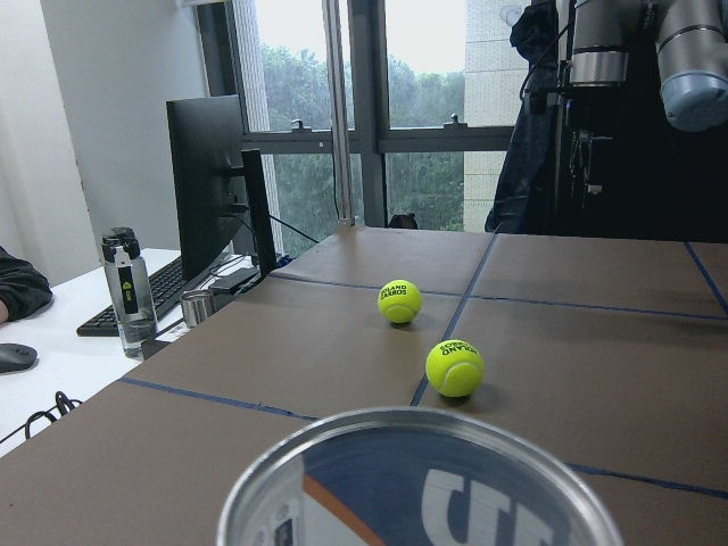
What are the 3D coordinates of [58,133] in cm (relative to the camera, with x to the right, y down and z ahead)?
(-123.1, -57.3, 212.4)

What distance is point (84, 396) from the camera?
872 mm

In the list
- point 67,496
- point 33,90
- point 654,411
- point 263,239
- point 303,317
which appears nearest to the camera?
point 67,496

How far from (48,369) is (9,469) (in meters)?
0.467

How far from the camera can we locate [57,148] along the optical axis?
84.40 inches

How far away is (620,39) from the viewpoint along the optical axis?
70.4 cm

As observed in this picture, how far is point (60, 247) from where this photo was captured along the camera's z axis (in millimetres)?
2295

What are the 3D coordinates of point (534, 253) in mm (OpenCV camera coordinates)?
(359, -49, 1122)

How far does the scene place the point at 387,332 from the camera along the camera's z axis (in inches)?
31.75

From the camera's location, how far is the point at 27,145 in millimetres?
2163

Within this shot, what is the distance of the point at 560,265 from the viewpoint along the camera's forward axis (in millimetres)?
1039

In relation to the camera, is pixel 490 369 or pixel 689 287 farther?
pixel 689 287

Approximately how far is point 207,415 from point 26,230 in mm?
2141

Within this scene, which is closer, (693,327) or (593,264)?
(693,327)

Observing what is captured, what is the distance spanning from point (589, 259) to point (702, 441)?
0.578 metres

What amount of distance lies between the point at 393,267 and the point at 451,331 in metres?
0.312

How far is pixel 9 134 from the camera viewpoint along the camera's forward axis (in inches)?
85.11

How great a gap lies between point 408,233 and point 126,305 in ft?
2.196

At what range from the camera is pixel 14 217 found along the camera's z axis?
7.540 ft

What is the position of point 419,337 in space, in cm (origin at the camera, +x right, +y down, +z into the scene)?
(8.1, 9.1, 78.5)

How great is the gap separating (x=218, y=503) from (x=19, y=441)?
446 mm

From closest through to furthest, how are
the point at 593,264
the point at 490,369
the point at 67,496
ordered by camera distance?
the point at 67,496
the point at 490,369
the point at 593,264

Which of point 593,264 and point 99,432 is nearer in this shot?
point 99,432
